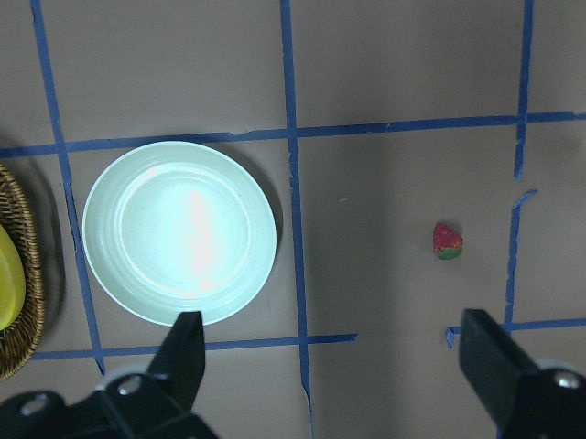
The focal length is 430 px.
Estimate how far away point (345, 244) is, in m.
0.47
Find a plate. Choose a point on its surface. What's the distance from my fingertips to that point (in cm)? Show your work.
Where the fingertips would meet: at (331, 321), depth ≈ 15.9 cm
Plate: at (179, 233), depth ≈ 45.6 cm
Ahead = object depth - fingertip depth = 45.6 - 15.9 = 29.7 cm
Right of the fingertips ≈ -14.0 cm
Down from the fingertips ≈ -2.2 cm
Distance = sqrt(ahead^2 + right^2 + down^2) = sqrt(29.7^2 + (-14.0)^2 + (-2.2)^2) = 32.9 cm
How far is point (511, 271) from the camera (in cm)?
48.3
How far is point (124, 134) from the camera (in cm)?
43.6
